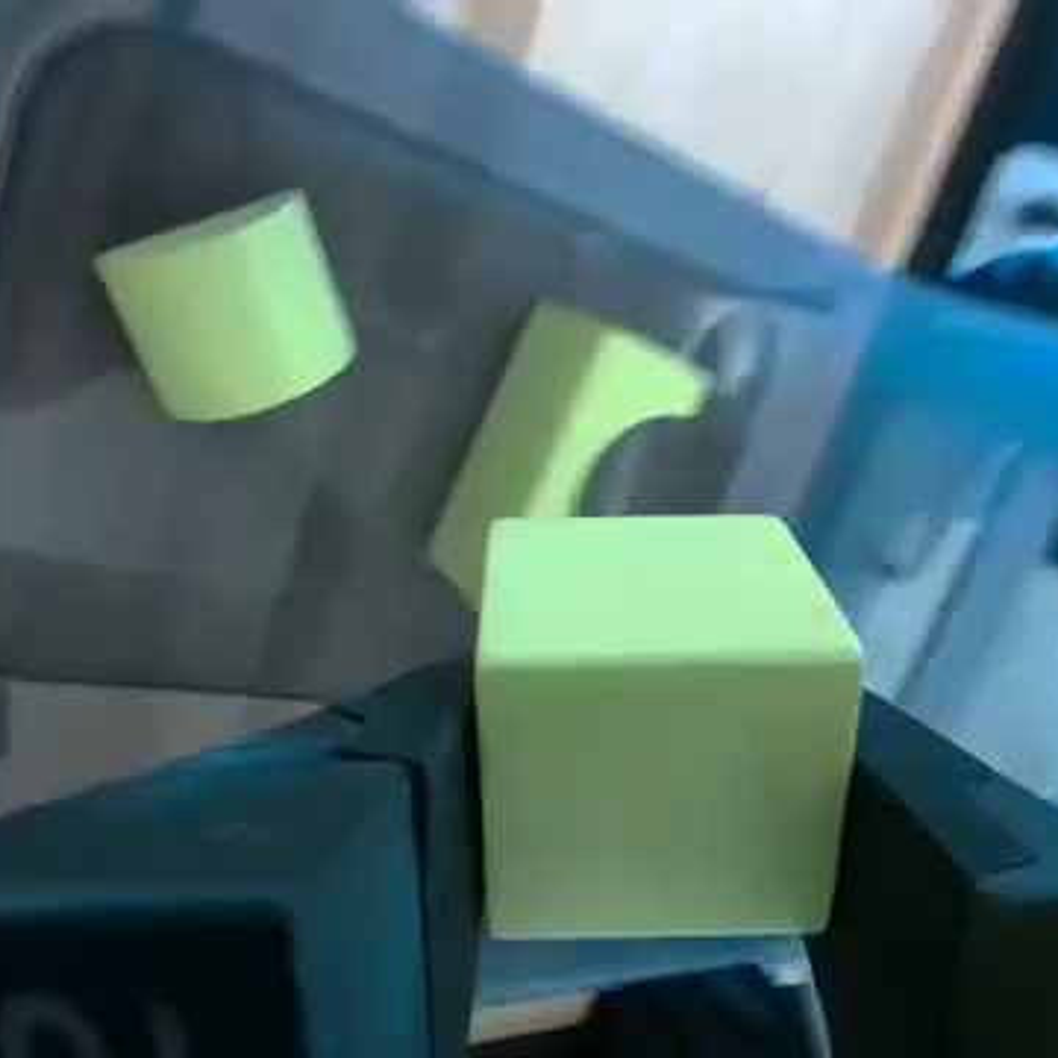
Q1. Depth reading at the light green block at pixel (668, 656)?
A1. roughly 7.5 cm

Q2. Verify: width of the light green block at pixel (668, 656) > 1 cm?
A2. yep

